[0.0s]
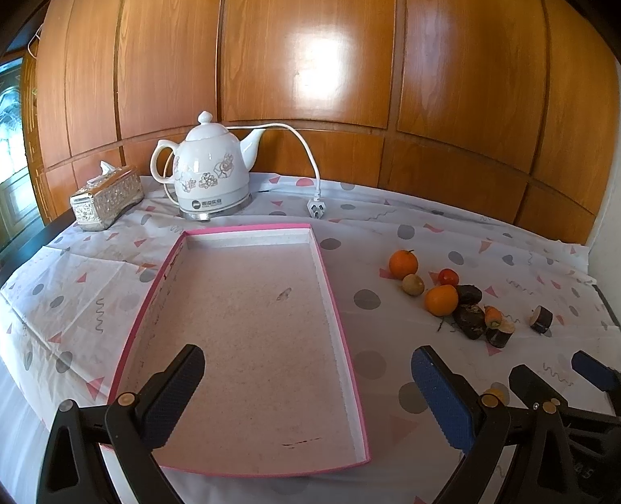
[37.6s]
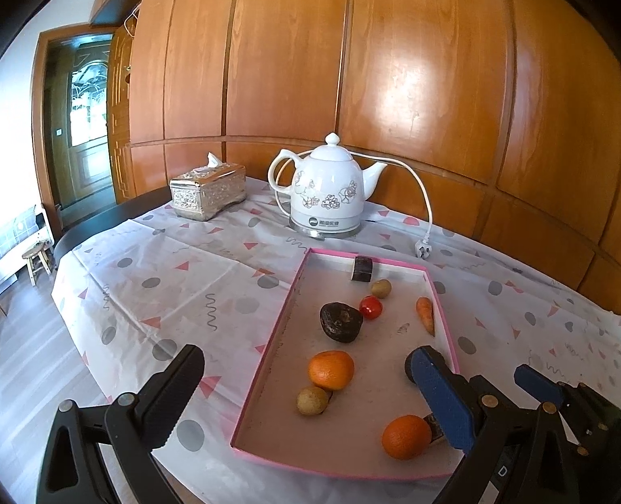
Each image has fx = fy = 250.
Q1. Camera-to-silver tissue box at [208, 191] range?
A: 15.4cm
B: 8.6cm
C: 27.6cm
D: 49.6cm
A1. D

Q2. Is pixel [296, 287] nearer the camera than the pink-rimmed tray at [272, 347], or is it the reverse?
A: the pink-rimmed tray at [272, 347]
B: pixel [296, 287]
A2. A

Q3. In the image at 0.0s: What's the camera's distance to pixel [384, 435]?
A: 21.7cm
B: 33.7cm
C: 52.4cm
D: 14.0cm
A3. D

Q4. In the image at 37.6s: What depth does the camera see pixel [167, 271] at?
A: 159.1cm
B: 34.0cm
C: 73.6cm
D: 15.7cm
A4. B

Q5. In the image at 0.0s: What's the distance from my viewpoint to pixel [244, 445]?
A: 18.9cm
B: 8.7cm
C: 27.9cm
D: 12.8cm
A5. D

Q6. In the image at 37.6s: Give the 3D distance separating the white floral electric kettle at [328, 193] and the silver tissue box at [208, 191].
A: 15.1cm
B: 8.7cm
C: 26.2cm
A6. C

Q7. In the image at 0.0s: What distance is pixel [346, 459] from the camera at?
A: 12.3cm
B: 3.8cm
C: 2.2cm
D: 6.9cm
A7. A

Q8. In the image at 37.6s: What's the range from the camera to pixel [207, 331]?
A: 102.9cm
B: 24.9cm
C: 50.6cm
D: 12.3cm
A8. B

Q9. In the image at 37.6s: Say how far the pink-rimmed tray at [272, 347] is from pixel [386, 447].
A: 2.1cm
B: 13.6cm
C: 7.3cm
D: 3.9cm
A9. B

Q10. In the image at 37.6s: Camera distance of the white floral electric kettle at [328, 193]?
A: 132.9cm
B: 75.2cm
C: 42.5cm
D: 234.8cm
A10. C

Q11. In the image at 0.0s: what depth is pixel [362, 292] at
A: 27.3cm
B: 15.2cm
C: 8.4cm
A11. A

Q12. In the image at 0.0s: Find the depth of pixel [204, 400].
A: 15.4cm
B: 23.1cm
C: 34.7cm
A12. A

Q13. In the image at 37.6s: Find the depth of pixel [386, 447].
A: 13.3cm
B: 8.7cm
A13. A

